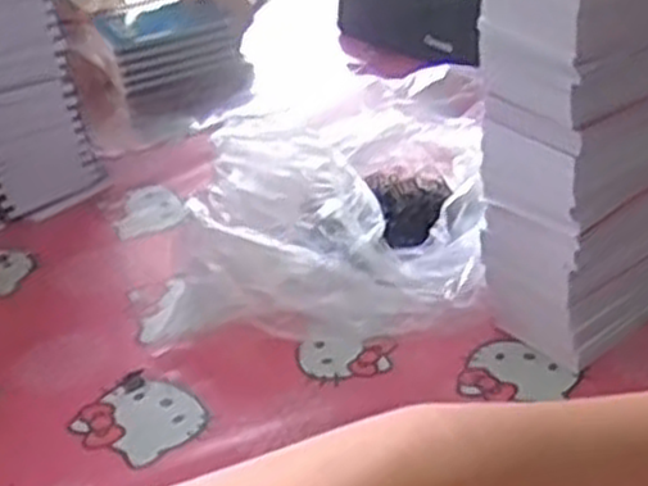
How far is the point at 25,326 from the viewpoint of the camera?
744 millimetres

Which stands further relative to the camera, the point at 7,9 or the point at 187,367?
the point at 7,9

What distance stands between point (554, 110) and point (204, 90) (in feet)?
2.101

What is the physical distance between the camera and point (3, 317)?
75.4 centimetres

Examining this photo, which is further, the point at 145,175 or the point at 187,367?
the point at 145,175

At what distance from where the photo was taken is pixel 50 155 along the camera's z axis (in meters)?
0.874

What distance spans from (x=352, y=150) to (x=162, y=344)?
0.263 meters

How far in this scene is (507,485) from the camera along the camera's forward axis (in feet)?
0.698

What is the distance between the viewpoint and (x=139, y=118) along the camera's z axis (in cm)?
111.2

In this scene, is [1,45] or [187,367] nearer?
[187,367]

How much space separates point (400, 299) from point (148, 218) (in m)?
0.293

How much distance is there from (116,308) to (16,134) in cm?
19.7

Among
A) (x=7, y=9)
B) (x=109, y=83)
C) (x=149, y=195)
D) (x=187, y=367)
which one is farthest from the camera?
(x=109, y=83)

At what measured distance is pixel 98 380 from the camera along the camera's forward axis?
0.688 meters

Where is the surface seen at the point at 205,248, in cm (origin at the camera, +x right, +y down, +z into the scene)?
(-8.6, 0.5, 72.4)

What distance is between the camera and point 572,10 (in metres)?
0.509

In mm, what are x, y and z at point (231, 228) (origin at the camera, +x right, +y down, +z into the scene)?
(-66, -9, 720)

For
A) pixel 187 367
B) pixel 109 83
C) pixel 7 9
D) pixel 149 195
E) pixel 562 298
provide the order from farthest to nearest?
pixel 109 83, pixel 149 195, pixel 7 9, pixel 187 367, pixel 562 298

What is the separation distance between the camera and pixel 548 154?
1.889ft

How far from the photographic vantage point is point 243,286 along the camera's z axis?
0.699 metres

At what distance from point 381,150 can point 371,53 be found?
0.361 m

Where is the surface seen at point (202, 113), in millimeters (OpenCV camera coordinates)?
(-133, -143, 1118)

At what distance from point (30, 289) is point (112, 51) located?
0.381 m
